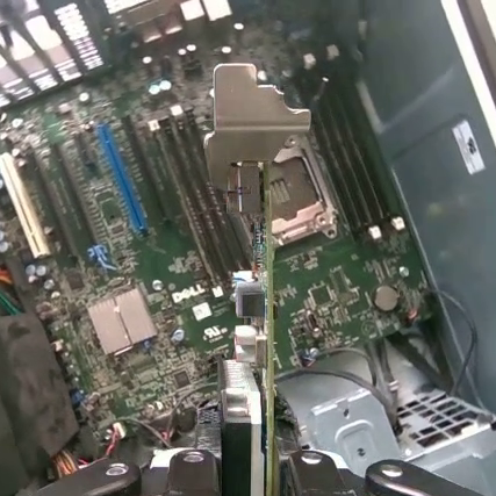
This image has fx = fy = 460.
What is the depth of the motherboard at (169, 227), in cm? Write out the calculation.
Physical size ≈ 30.3 cm
Opposite edges: (27, 281), (376, 151)
Apparent size = √((376 - 27)² + (281 - 151)²) = 372 px
Depth = focal length · physical size / apparent size = 460 · 30.3 / 372 = 37.5 cm
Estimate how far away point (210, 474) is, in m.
0.10
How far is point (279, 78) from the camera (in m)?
0.38
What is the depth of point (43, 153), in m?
0.37
